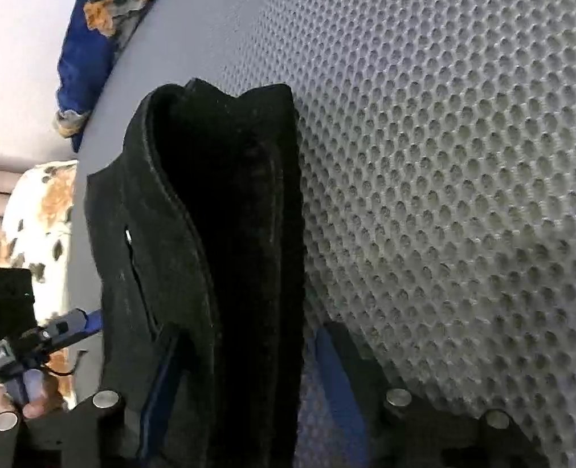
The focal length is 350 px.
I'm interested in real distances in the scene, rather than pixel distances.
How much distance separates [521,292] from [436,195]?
0.123 feet

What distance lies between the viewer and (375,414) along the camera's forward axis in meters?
0.072

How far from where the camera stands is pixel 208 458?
3.63 inches

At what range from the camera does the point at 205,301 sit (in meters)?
0.100

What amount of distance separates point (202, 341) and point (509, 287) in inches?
3.50

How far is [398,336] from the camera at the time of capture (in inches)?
3.89

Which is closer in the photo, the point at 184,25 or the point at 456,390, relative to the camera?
the point at 456,390

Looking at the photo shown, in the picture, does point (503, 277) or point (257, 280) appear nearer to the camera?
point (503, 277)

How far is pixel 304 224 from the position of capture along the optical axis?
135 mm

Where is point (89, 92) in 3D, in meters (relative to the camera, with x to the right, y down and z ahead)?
(-0.375, -0.280, 0.563)

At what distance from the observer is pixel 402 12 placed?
0.106 meters

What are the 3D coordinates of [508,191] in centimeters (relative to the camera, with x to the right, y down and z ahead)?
(5.8, -1.1, 7.9)

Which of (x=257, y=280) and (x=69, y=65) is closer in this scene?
(x=257, y=280)

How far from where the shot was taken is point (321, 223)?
12.9cm

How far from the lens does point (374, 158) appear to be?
115mm

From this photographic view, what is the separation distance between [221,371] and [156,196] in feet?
0.189

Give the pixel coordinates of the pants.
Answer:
[227,310]

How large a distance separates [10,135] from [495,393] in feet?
4.044
